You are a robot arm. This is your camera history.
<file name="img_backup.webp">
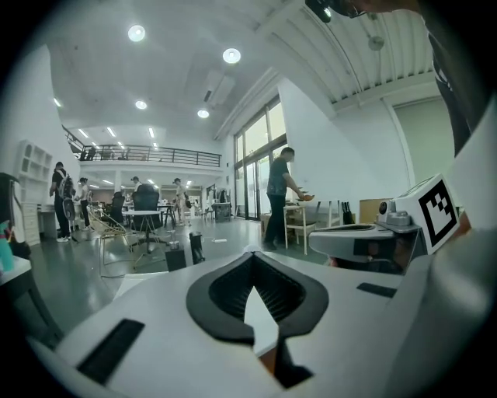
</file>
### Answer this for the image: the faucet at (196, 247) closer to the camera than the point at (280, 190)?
Yes.

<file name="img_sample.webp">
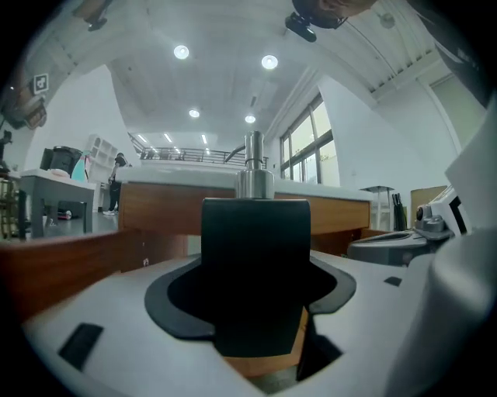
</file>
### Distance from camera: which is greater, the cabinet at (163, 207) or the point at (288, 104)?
The point at (288, 104).

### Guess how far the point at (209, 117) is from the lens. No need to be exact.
5.6 meters.

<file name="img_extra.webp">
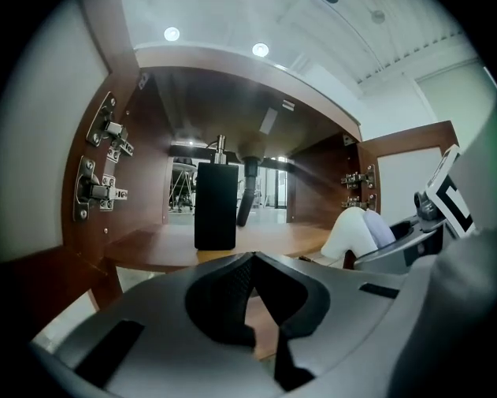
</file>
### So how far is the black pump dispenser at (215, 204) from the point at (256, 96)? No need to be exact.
0.2 meters.

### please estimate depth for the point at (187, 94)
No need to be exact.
0.2 meters.

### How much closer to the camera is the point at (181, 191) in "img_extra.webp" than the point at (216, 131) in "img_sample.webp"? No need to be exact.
4.5 meters.

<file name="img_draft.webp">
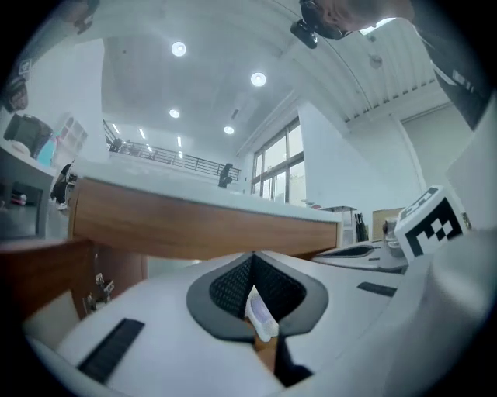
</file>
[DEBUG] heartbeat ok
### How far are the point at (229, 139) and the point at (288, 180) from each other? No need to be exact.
4.5 meters.

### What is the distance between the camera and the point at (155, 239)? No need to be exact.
0.1 meters.

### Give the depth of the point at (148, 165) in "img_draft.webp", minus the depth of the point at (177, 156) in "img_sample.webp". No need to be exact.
-1.3 meters.

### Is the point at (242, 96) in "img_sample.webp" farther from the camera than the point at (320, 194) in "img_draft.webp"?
Yes.

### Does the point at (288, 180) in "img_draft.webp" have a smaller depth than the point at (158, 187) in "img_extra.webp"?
No.

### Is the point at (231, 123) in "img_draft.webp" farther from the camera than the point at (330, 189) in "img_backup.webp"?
Yes.

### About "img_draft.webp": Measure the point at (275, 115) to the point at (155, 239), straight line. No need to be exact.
5.5 meters.

